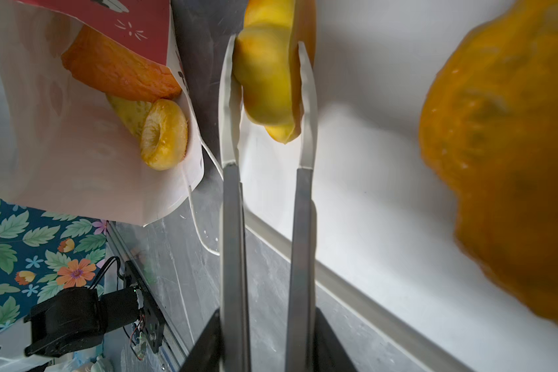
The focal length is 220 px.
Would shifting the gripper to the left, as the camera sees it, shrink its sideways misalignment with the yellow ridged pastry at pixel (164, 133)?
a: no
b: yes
b
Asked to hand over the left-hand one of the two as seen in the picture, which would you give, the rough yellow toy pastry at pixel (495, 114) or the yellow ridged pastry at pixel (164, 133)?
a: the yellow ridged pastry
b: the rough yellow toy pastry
a
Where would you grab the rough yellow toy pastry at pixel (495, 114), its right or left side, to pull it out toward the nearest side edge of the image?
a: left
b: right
b
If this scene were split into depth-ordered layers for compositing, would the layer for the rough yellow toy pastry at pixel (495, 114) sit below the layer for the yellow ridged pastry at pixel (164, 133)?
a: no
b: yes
a
